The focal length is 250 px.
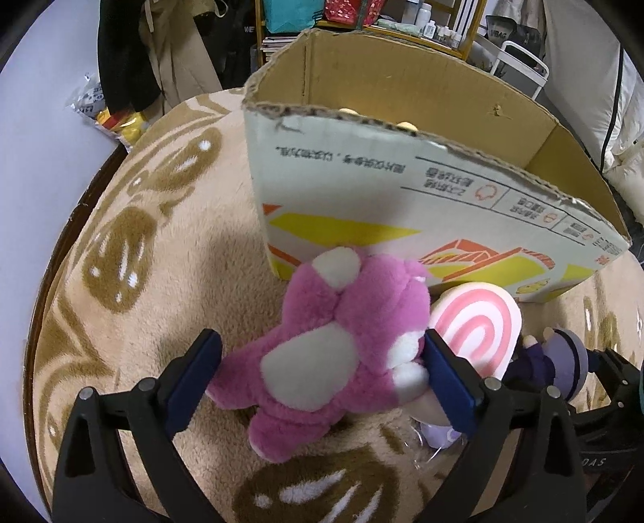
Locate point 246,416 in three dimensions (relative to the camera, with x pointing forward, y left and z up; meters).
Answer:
(0.118, 0.041, -0.088)

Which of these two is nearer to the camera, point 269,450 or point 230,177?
point 269,450

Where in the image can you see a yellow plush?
(345, 110)

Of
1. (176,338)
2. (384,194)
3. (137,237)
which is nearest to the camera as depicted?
(384,194)

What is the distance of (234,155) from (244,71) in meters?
0.80

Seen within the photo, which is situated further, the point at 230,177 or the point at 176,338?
the point at 230,177

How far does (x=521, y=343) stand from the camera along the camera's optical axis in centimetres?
14.3

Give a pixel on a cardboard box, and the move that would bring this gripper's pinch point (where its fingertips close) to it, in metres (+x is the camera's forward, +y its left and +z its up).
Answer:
(402, 193), offset (-0.060, -0.026, 0.056)

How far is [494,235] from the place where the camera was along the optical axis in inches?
3.25

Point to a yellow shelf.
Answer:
[417,40]

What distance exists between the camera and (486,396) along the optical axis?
0.06 m

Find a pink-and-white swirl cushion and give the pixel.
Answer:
(478, 326)

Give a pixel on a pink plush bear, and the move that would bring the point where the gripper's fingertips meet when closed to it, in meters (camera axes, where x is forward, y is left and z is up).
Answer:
[322, 334], offset (-0.043, -0.002, 0.009)

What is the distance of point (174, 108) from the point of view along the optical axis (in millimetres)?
274

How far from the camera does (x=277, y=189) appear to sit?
7.5 cm

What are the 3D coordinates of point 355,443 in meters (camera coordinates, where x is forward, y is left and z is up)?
(0.115, -0.021, -0.105)

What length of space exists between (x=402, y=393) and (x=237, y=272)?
0.395 feet

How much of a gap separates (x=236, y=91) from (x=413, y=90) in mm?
266

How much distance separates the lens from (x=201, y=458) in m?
0.10

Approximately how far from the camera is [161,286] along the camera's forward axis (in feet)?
0.50

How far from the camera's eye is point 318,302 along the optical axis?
90mm

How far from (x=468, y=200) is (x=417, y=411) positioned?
94 millimetres
